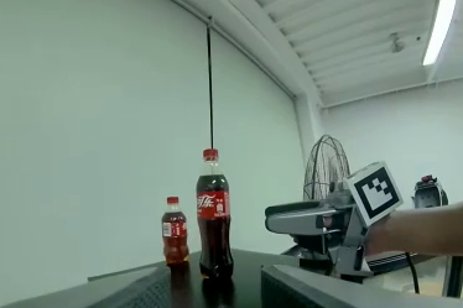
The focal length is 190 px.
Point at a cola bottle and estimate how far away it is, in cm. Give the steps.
Position in the image: (212, 184)
Edges: (210, 148), (217, 277)
Apparent span = √((217 − 210)² + (277 − 148)²) = 129 px
Real span ≈ 23.4 cm
Depth = focal length × real span ÷ apparent span = 190 × 23.4 ÷ 129 = 34.5 cm
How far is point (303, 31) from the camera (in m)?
1.64
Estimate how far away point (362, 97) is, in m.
2.54
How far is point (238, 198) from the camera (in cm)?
126.0
